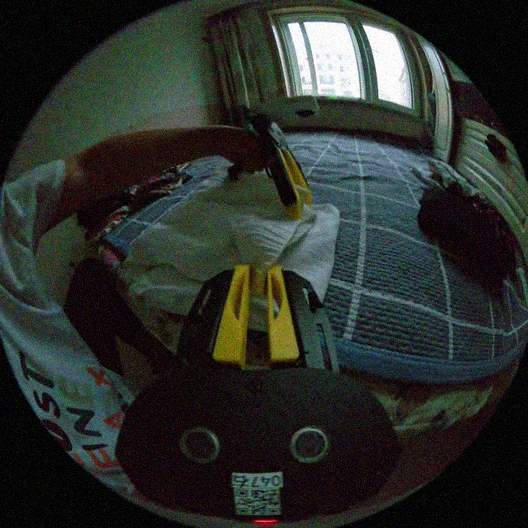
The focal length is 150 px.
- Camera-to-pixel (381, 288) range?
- 199 mm
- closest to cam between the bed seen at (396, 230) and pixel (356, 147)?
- The bed seen at (396, 230)
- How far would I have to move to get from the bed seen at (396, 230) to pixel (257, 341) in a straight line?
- 360 mm
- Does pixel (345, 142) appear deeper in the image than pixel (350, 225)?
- Yes
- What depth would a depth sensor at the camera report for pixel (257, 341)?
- 198 mm
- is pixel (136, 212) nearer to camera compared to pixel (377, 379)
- No
